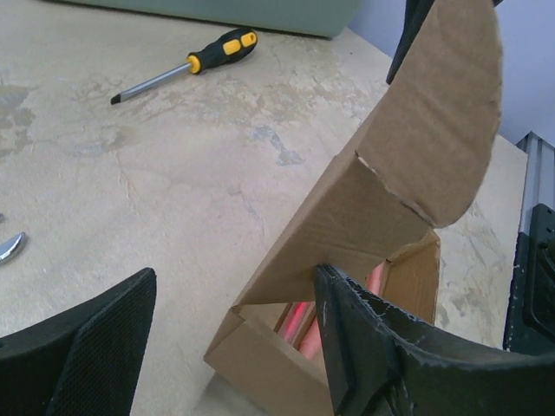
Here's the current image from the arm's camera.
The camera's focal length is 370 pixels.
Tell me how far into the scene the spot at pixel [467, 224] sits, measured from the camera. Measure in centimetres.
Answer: 40.8 cm
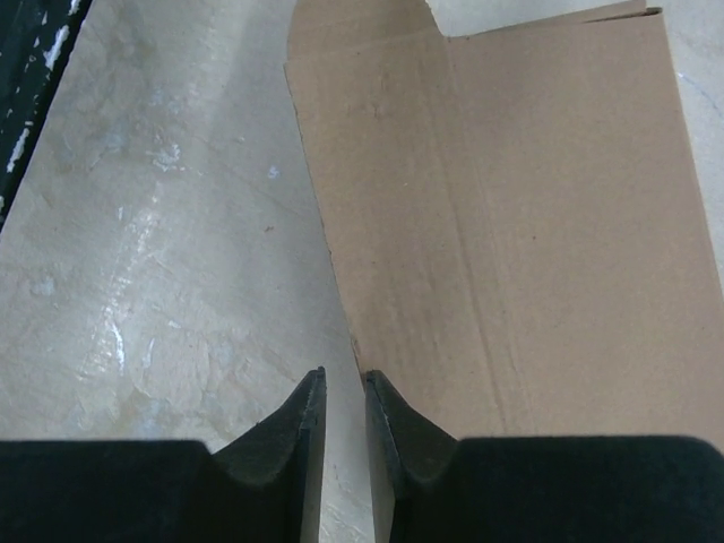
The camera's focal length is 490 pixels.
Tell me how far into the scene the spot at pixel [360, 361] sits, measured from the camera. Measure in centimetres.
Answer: 15.4 cm
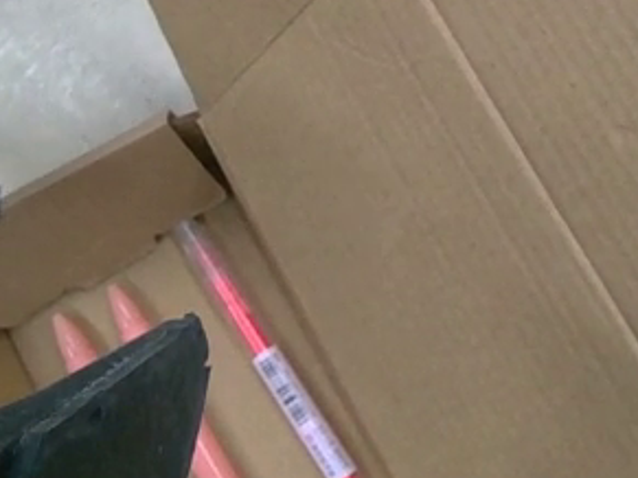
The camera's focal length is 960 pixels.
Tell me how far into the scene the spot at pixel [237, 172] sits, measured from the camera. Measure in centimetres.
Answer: 29.0 cm
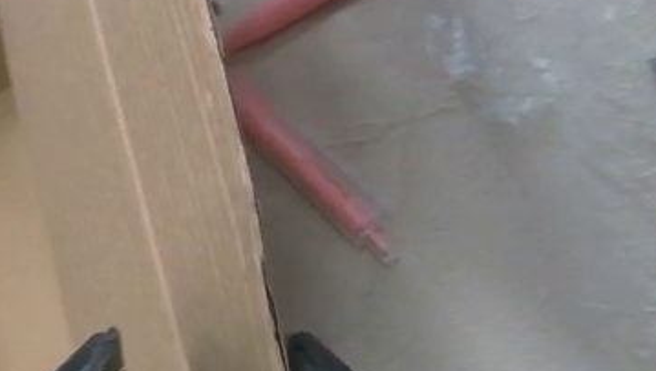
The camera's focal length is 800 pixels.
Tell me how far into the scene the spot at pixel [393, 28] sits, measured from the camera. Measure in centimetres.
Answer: 26.5 cm
